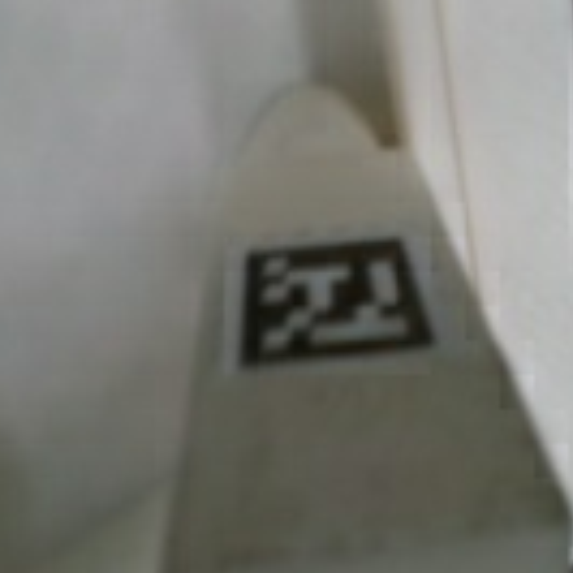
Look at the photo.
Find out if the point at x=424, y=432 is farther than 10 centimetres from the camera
No
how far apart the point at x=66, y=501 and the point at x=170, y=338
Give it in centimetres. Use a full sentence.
Measured point to point, the point at x=66, y=501 and the point at x=170, y=338 are 3.0 centimetres apart.
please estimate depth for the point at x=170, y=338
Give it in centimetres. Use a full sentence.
In camera coordinates, the point at x=170, y=338 has a depth of 13.9 centimetres.
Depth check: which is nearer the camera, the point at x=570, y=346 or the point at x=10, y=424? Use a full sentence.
Of the point at x=570, y=346 and the point at x=10, y=424, the lower depth value goes to the point at x=570, y=346.
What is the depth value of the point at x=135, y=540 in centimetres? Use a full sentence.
The estimated depth of the point at x=135, y=540 from the camera is 13.7 centimetres.
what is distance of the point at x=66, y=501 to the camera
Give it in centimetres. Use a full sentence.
The image puts the point at x=66, y=501 at a depth of 14.5 centimetres.
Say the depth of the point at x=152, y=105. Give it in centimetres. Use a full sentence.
The point at x=152, y=105 appears at a camera distance of 13.0 centimetres.
